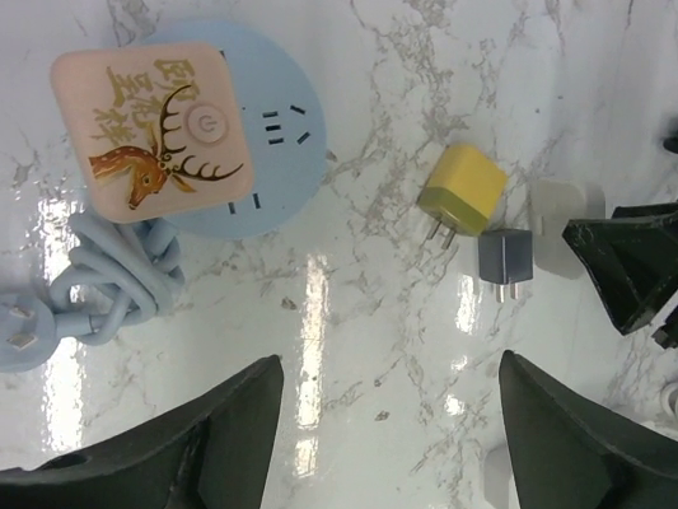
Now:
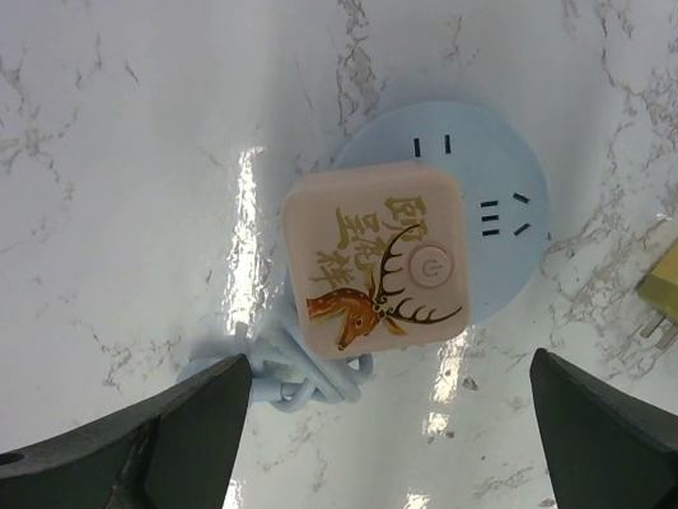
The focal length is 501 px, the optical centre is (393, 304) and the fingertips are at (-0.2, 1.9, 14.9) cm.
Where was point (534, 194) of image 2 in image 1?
[309, 106]
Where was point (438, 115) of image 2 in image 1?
[210, 30]
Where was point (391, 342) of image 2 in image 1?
[182, 201]
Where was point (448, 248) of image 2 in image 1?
[221, 107]
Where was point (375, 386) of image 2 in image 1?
[195, 313]
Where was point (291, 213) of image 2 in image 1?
[63, 73]
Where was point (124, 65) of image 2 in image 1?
out of view
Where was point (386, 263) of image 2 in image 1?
[165, 122]
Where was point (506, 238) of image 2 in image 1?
[291, 146]
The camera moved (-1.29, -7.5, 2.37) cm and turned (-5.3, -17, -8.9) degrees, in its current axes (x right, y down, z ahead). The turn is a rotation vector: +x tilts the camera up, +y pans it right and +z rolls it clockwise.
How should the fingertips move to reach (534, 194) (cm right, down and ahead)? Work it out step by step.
Same point in image 1: (309, 106)
Lens distortion: small
Corrected for the turn = (309, 106) rotated by (5.3, 17, 8.9) degrees = (495, 50)
Parallax in y = 50 - 194 = -144 px
Pixels from centre = 50 - 304 = -254 px
Depth = (focal length · move down - pixels from centre · move ahead) / parallax = (501 · (-7.5) - (-254) · 2.37) / (-144) = (-3757.5 - (-601.98)) / (-144) = -3155.52 / (-144) = 21.9 cm
Right of the camera = (x - centre x) · depth / focal length = (534 - 393) · 21.9 / 501 = 6.2 cm
Down from the camera = (y - centre y) · depth / focal length = (194 - 304) · 21.9 / 501 = -4.8 cm
From the fingertips = (right, down, depth) - fingertips = (6.2, -4.8, 21.9) - (-0.2, 1.9, 14.9) = (6.4, -6.7, 7.0) cm
Would closing now pinch that exact spot? no
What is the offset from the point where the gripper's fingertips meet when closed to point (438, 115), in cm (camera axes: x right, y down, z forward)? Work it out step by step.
Same point in image 1: (210, 30)
Lens distortion: small
Corrected for the turn = (210, 30) rotated by (5.3, 17, 8.9) degrees = (407, -32)
Parallax in y = -32 - 115 = -147 px
Pixels from centre = -32 - 304 = -336 px
Depth = (focal length · move down - pixels from centre · move ahead) / parallax = (501 · (-7.5) - (-336) · 2.37) / (-147) = (-3757.5 - (-796.32)) / (-147) = -2961.18 / (-147) = 20.1 cm
Right of the camera = (x - centre x) · depth / focal length = (438 - 393) · 20.1 / 501 = 1.8 cm
Down from the camera = (y - centre y) · depth / focal length = (115 - 304) · 20.1 / 501 = -7.6 cm
From the fingertips = (right, down, depth) - fingertips = (1.8, -7.6, 20.1) - (-0.2, 1.9, 14.9) = (2.0, -9.5, 5.2) cm
Would closing now pinch that exact spot? no
